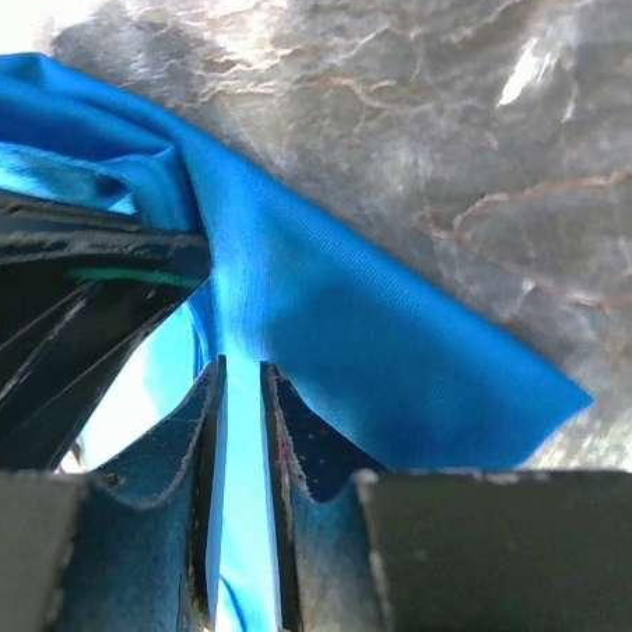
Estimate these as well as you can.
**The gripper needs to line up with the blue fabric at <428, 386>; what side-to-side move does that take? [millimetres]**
Should be 37 millimetres to the right.

